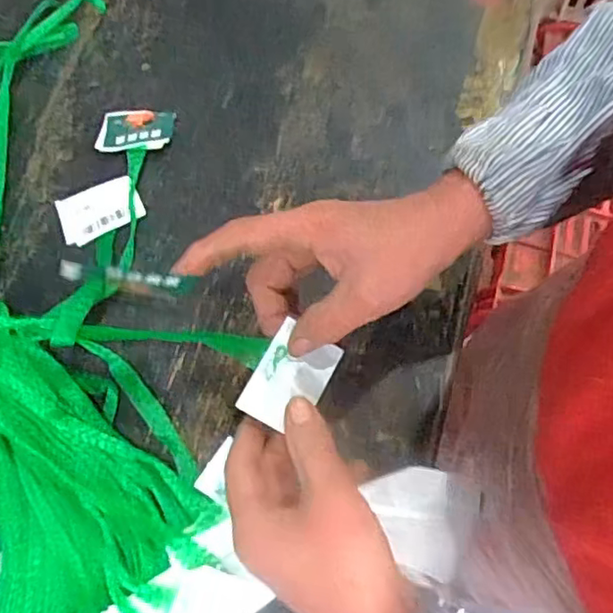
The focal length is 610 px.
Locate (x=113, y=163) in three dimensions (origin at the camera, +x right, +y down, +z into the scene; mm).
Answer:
(-159, -117, 509)

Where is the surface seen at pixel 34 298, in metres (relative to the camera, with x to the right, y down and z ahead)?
(-0.209, -0.006, 0.472)

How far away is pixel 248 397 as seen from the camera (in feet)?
1.125

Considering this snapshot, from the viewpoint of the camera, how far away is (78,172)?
51.2cm

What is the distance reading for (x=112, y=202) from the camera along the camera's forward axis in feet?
1.633

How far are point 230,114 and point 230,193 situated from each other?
3.04 inches

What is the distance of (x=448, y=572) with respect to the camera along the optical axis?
325 mm

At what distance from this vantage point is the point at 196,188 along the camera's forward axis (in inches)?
19.78

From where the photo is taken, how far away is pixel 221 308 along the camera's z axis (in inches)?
18.19

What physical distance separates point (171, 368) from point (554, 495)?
0.282 m

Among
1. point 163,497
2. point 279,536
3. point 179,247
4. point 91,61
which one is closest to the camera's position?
point 279,536

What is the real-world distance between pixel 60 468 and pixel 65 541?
47 mm

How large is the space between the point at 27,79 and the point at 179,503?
390 mm

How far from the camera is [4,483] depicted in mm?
409

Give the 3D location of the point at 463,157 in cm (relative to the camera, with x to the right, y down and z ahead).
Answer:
(8.5, -8.1, 33.4)

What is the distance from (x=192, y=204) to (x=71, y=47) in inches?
7.67

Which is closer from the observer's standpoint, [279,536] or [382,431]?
[279,536]

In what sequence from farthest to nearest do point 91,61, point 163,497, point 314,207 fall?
point 91,61 → point 163,497 → point 314,207

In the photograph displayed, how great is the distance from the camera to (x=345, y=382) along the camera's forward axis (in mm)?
446

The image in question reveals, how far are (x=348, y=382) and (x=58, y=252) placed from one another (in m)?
0.252

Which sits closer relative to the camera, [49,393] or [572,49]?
[572,49]

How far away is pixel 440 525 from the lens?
33.7cm

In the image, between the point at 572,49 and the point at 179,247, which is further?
the point at 179,247
